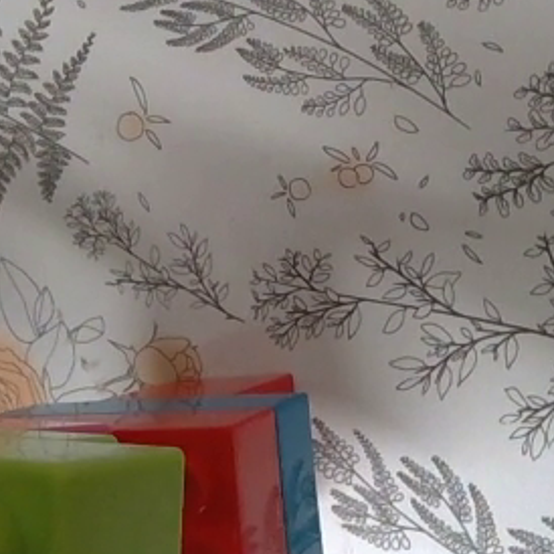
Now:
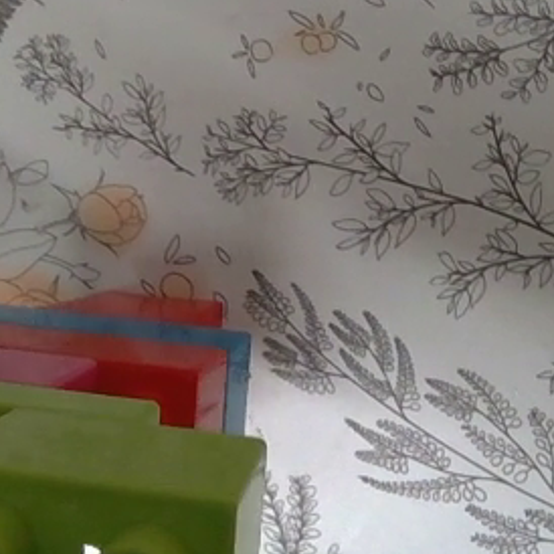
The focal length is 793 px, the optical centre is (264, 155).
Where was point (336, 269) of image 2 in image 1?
[398, 413]
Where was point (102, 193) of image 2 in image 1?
[156, 346]
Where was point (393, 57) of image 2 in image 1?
[433, 184]
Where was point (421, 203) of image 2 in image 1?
[480, 335]
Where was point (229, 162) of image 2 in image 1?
[278, 306]
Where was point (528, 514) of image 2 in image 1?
out of view
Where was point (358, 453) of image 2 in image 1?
out of view
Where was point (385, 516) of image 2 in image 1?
out of view
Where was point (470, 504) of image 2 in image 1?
out of view
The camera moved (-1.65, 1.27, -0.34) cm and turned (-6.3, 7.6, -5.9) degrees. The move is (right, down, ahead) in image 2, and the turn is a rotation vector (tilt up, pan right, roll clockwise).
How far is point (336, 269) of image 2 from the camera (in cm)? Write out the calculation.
In image 1: (398, 413)
Lens distortion: small
Without the rotation = (398, 413) rotated by (6.3, -7.6, 5.9) degrees = (268, 324)
Shift in x = 268 - 336 = -68 px
Pixels from centre = 268 - 264 = 4 px
Depth = (focal length · move right - pixels from centre · move ahead) / shift = (793 · (-1.65) - 4 · (-0.34)) / (-68) = (-1308.45 - (-1.36)) / (-68) = -1307.09 / (-68) = 19.2 cm
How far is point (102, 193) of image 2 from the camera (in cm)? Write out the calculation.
In image 1: (156, 346)
Lens distortion: small
Without the rotation = (156, 346) rotated by (6.3, -7.6, 5.9) degrees = (35, 242)
Shift in x = 35 - 102 = -67 px
Pixels from centre = 35 - 264 = -229 px
Depth = (focal length · move right - pixels from centre · move ahead) / shift = (793 · (-1.65) - (-229) · (-0.34)) / (-67) = (-1308.45 - 77.86) / (-67) = -1386.31 / (-67) = 20.7 cm
